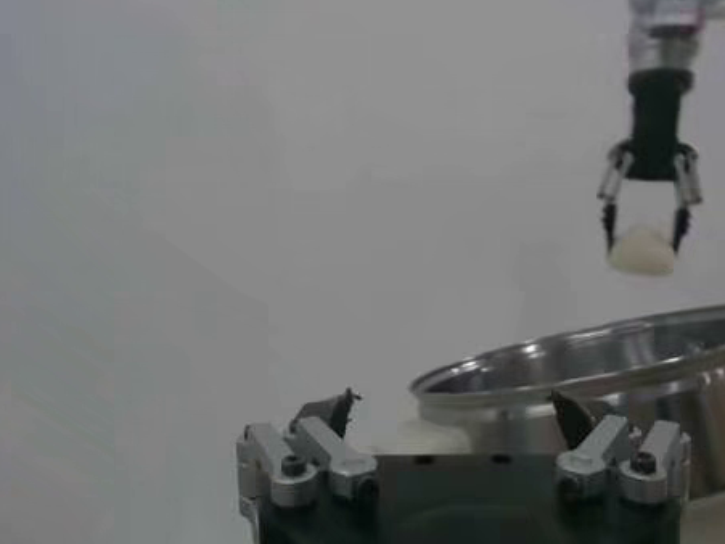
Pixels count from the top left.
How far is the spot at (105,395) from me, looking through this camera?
In this image, the depth of the spot at (105,395) is roughly 686 millimeters.
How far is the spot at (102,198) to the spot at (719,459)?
Going straight from the spot at (102,198) to the spot at (719,459) covers 699 millimeters.
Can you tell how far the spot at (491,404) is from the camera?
Looking through the camera, the spot at (491,404) is about 301 millimeters away.
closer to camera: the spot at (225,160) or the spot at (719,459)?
The spot at (225,160) and the spot at (719,459) differ in depth, and the closer of them is the spot at (719,459).
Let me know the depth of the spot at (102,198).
In camera coordinates, the spot at (102,198) has a depth of 697 millimeters.
